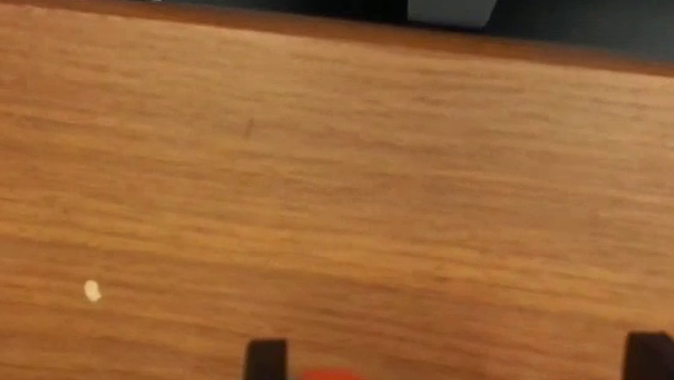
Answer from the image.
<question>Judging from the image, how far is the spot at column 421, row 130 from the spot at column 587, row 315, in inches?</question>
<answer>Approx. 2.5 inches</answer>
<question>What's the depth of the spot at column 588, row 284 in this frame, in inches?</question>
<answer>Approx. 9.3 inches</answer>
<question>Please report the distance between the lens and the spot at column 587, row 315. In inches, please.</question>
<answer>Approx. 9.2 inches</answer>
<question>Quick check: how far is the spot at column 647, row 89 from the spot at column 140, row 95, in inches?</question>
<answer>Approx. 5.2 inches</answer>
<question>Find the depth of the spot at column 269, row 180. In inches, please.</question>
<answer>Approx. 9.5 inches</answer>
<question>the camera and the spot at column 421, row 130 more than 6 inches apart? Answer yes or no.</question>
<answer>Yes</answer>
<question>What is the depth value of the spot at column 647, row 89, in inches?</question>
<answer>Approx. 9.3 inches</answer>
